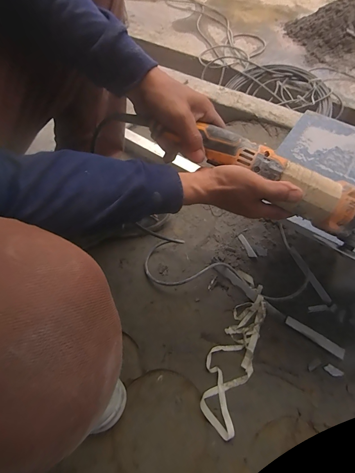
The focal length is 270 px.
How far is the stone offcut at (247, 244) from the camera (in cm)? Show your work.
Opposite edges: (239, 234), (255, 257)
Physical span: about 7.2 cm
Apparent span = sqrt((255 - 239)^2 + (257 - 234)^2) = 28 px
Distance = focal length * physical span / apparent span = 270 * 7.2 / 28 = 69.4 cm
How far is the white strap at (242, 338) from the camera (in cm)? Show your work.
Opposite edges: (252, 277), (209, 423)
Physical span: about 30.4 cm
Apparent span = sqrt((252 - 209)^2 + (423 - 277)^2) = 152 px
Distance = focal length * physical span / apparent span = 270 * 30.4 / 152 = 54.0 cm
